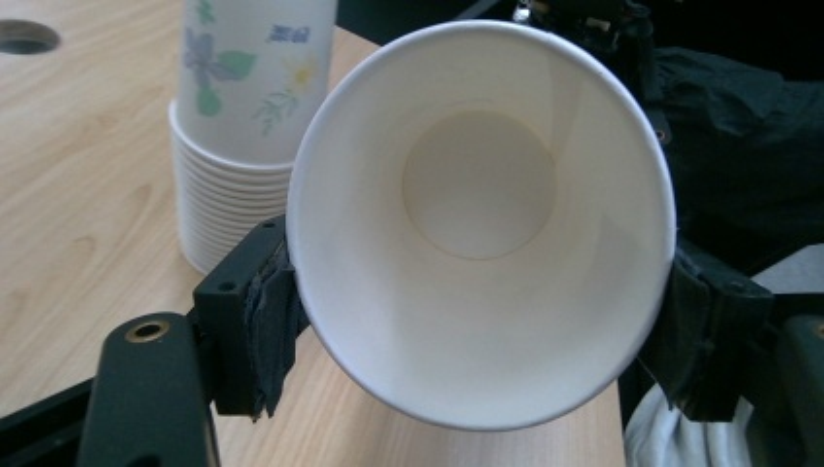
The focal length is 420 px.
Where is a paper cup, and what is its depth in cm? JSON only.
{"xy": [480, 220], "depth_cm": 13.9}
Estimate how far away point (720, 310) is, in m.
0.07
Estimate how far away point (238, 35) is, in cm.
15.1
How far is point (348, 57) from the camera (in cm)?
47.1
